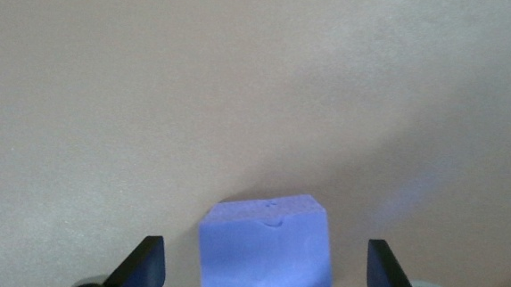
What's the image-vertical offset of the purple block seen at x=264, y=247 from the gripper's line in the wrist camera? [mm]
Answer:
up: 8
